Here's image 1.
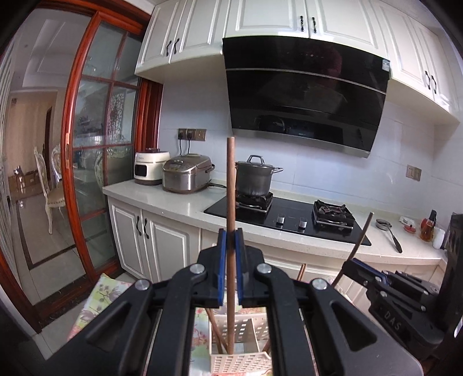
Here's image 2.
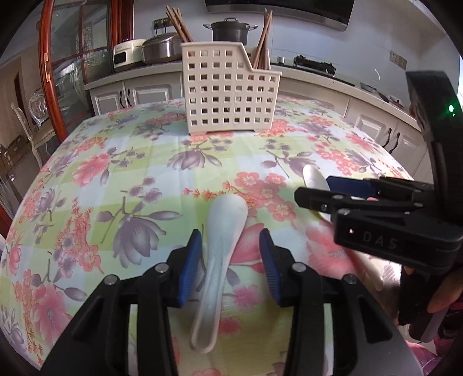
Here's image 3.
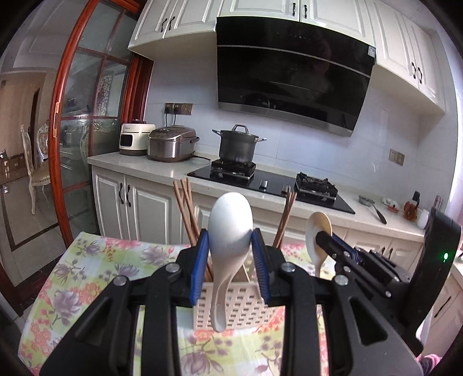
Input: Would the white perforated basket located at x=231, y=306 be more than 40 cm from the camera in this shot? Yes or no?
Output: No.
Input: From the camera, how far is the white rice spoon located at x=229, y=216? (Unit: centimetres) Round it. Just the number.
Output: 12
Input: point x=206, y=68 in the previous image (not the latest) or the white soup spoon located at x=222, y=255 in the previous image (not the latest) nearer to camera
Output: white soup spoon located at x=222, y=255 in the previous image (not the latest)
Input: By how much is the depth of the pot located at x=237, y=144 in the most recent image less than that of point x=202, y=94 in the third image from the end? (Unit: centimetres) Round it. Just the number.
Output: 35
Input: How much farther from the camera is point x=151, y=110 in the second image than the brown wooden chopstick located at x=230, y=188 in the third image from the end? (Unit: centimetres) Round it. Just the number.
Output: 25
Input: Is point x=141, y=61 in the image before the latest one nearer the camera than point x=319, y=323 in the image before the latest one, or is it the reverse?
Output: point x=319, y=323 in the image before the latest one
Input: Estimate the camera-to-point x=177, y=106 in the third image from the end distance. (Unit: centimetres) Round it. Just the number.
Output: 132
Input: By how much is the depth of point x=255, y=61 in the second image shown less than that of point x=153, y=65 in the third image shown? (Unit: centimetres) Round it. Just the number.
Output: 96
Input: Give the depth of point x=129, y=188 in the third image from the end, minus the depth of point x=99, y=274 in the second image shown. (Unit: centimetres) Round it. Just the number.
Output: 93
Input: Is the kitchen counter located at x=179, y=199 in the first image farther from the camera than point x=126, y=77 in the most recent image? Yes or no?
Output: No.
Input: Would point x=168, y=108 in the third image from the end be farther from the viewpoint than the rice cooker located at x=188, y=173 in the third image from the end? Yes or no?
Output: Yes.
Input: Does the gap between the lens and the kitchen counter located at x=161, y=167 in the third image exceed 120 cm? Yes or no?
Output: No.
